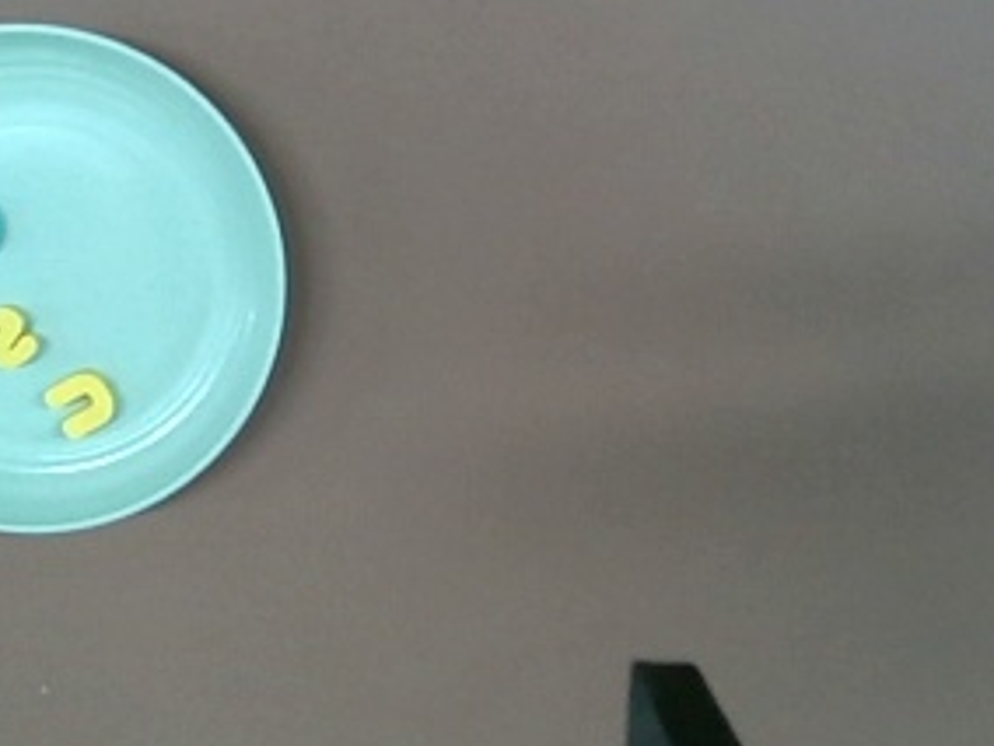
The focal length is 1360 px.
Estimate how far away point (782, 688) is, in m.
0.576
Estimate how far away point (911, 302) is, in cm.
55.7
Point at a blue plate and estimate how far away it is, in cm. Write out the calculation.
Location: (138, 236)
Endpoints: (26, 26), (26, 530)
Span in the image = 530 - 26 = 504 px
Real span ~ 19.9 cm
Distance = focal length * real span / span in the image = 1360 * 19.9 / 504 = 53.7 cm
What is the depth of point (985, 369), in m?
0.561
